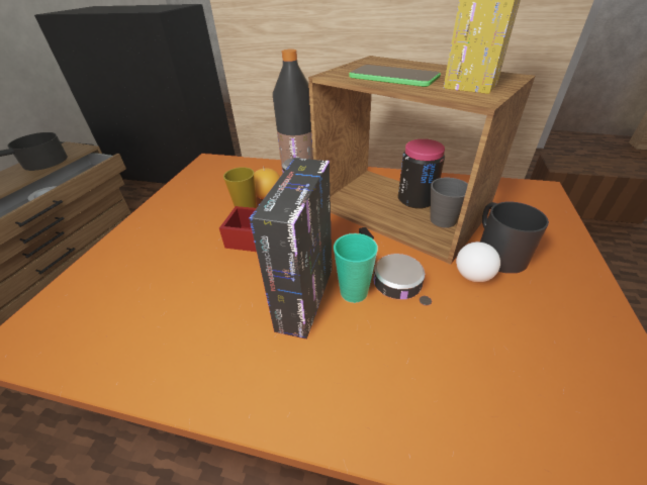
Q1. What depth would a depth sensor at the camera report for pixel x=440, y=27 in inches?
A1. Pixel x=440, y=27 lies at roughly 36.1 inches from the camera.

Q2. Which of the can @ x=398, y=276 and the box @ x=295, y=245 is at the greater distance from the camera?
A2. Looking at the can @ x=398, y=276 and the box @ x=295, y=245, the one further back is the can.

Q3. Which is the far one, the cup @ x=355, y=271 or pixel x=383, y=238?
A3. Between the cup @ x=355, y=271 and pixel x=383, y=238, the more distant from the lens is pixel x=383, y=238.

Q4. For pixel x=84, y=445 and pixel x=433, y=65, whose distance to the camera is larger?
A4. Measured from the camera, the farther of pixel x=84, y=445 and pixel x=433, y=65 is pixel x=84, y=445.

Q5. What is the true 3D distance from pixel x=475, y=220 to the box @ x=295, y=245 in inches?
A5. The 3D distance between pixel x=475, y=220 and the box @ x=295, y=245 comes to 16.6 inches.

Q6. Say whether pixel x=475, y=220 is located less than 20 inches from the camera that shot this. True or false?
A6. False

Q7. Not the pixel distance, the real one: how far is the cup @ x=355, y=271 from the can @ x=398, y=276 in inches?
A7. The distance from the cup @ x=355, y=271 to the can @ x=398, y=276 is 3.8 inches.

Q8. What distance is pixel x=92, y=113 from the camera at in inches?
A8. The camera is separated from pixel x=92, y=113 by 78.0 inches.

